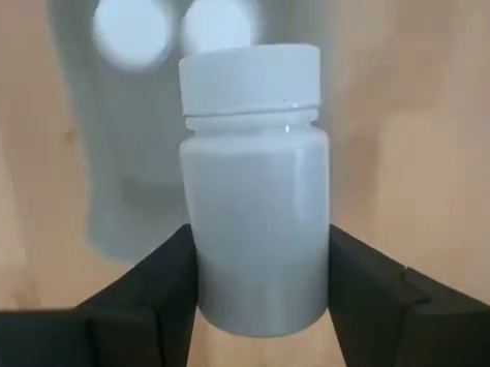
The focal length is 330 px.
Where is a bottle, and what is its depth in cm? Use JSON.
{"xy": [254, 153], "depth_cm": 7.8}
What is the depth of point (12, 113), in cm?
22.9
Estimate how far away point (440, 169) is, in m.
0.26
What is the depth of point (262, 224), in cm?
8.2
